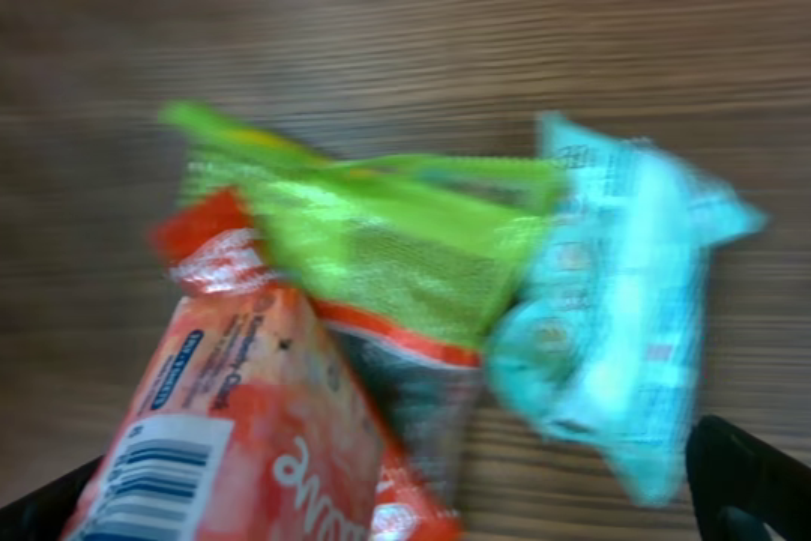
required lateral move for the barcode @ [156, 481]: left
